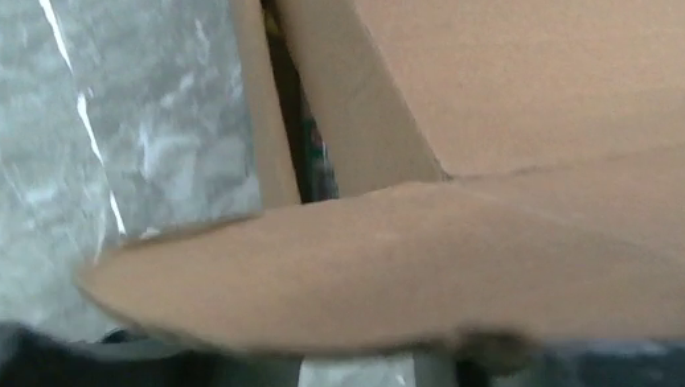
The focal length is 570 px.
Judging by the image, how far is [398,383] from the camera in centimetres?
24.6

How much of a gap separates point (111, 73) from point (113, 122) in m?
0.020

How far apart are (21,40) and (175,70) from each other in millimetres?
58

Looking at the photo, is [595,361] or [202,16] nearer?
[595,361]

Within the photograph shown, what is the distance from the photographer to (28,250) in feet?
0.720

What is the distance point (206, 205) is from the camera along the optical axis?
9.32 inches

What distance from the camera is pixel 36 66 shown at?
0.748ft

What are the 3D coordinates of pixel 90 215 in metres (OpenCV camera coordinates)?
(-0.096, 0.008, 0.226)

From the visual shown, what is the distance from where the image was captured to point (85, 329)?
0.221 metres

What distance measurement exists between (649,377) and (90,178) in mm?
227

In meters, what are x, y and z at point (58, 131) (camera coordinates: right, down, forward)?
(-0.109, -0.024, 0.227)

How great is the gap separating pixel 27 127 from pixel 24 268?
53 mm

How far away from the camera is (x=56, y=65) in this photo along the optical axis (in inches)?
9.04

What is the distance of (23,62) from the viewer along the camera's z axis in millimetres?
227

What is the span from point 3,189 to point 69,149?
26mm

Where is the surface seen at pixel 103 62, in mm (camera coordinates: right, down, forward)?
(-96, -53, 234)

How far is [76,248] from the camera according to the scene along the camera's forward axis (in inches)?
8.80

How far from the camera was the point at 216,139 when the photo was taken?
241 mm

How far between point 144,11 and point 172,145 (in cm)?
5.9
